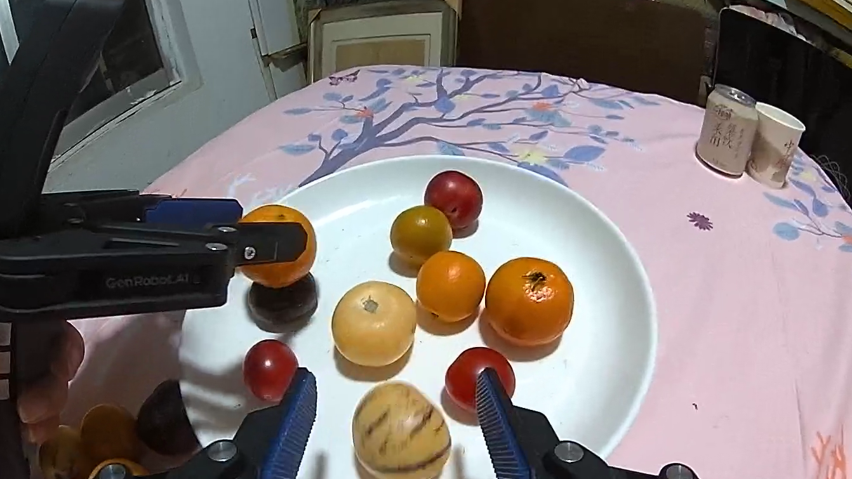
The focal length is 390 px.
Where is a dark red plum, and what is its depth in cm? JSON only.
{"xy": [453, 200], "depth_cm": 24.2}
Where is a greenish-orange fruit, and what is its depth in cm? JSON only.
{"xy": [421, 235], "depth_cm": 22.4}
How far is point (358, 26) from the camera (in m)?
1.27
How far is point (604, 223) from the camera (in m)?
0.21
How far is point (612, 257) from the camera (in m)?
0.20
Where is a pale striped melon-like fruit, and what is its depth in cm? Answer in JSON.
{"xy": [400, 433], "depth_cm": 13.6}
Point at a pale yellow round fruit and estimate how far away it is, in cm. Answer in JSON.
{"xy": [374, 323], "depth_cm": 17.9}
